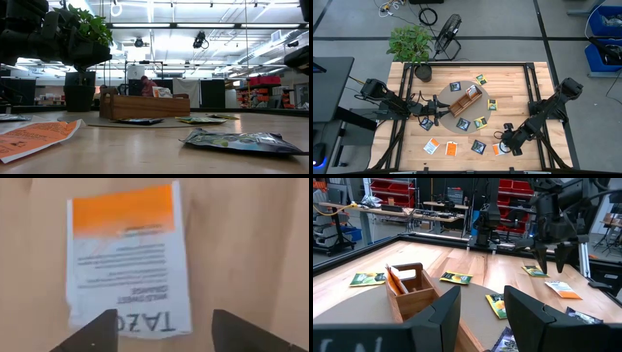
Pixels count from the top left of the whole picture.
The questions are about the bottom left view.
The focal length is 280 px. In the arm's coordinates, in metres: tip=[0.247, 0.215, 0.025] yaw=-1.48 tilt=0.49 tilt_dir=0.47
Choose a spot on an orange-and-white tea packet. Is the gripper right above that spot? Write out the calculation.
Orange-and-white tea packet: pixel (126, 258)
Spot straight below the gripper: (175, 316)
Offset right in the image ~ -0.024 m
Offset up in the image ~ 0.030 m
Image right, in the arm's axes = (cos(yaw), sin(yaw)) = (cos(-1.48), sin(-1.48)) = (0.091, -0.996)
Image up, in the arm's axes = (-sin(yaw), cos(yaw)) = (0.996, 0.091)
Move = offset right * image right + offset up * image up = -0.024 * (0.091, -0.996) + 0.030 * (0.996, 0.091) = (0.028, 0.027) m
Goal = tip + move = (0.247, 0.215) + (0.028, 0.027) = (0.275, 0.242) m
Length of the move = sqrt(0.028**2 + 0.027**2) = 0.039 m
Lined up (within 0.02 m)? 0.039 >= 0.02, so no
